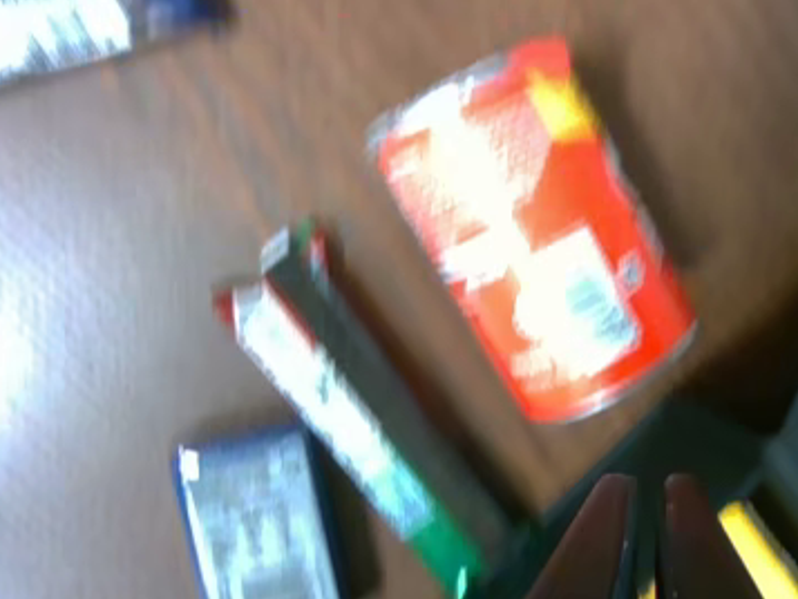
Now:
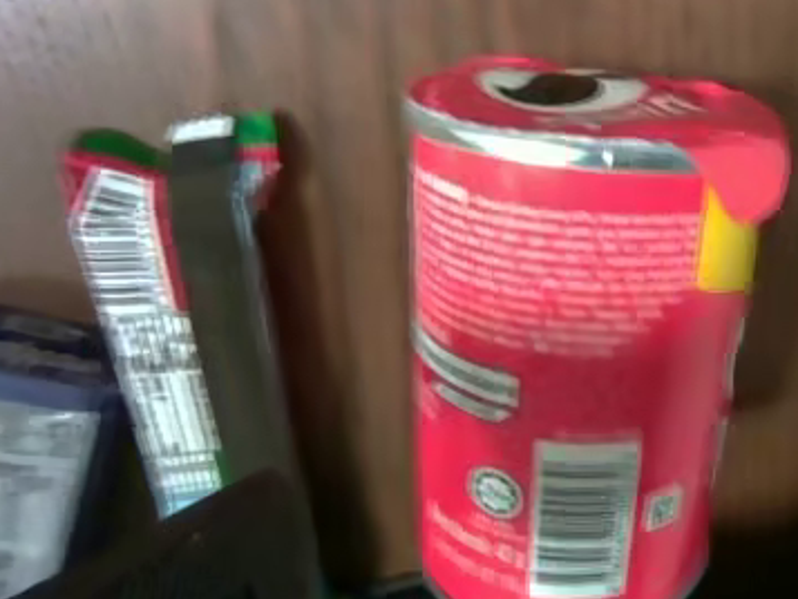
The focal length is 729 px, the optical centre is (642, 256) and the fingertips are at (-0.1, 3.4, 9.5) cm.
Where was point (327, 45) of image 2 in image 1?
[314, 176]
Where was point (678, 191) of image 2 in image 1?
[512, 82]
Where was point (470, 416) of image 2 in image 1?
[491, 281]
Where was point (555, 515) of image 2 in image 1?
[568, 299]
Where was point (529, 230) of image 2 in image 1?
[456, 156]
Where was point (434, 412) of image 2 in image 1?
[476, 305]
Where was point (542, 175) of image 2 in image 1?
[444, 122]
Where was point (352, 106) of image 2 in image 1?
[346, 198]
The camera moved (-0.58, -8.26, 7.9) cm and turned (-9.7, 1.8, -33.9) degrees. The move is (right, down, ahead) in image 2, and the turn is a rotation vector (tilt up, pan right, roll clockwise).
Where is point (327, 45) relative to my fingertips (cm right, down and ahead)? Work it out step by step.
Match in image 1: (314, 176)
Lens distortion: small
Without the rotation = (314, 176) rotated by (9.7, -1.8, 33.9) degrees = (413, -139)
Shift in y = -139 − 45 = -184 px
Pixels from centre = -139 − 256 = -395 px
Depth = (focal length × move down − pixels from centre × move ahead) ÷ shift = (729 × (-8.26) − (-395) × 7.9) ÷ (-184) = (-6021.54 − (-3120.5)) ÷ (-184) = -2901.04 ÷ (-184) = 15.8 cm
Right of the camera = (x − centre x) × depth ÷ focal length = (327 − 642) × 15.8 ÷ 729 = -6.8 cm
Down from the camera = (y − centre y) × depth ÷ focal length = (45 − 256) × 15.8 ÷ 729 = -4.6 cm
Offset = (right, down, depth) − fingertips = (-6.8, -4.6, 15.8) − (-0.1, 3.4, 9.5) = (-6.7, -8.0, 6.3) cm
Between the fingers? no
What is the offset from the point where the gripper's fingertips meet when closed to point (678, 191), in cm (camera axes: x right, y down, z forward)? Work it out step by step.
Match in image 1: (512, 82)
Lens distortion: small
Without the rotation = (512, 82) rotated by (9.7, -1.8, 33.9) degrees = (645, -103)
Shift in y = -103 − 191 = -294 px
Pixels from centre = -103 − 256 = -359 px
Depth = (focal length × move down − pixels from centre × move ahead) ÷ shift = (729 × (-8.26) − (-359) × 7.9) ÷ (-294) = (-6021.54 − (-2836.1)) ÷ (-294) = -3185.44 ÷ (-294) = 10.8 cm
Right of the camera = (x − centre x) × depth ÷ focal length = (678 − 642) × 10.8 ÷ 729 = 0.5 cm
Down from the camera = (y − centre y) × depth ÷ focal length = (191 − 256) × 10.8 ÷ 729 = -1.0 cm
Offset = (right, down, depth) − fingertips = (0.5, -1.0, 10.8) − (-0.1, 3.4, 9.5) = (0.6, -4.4, 1.3) cm
Between the fingers? no
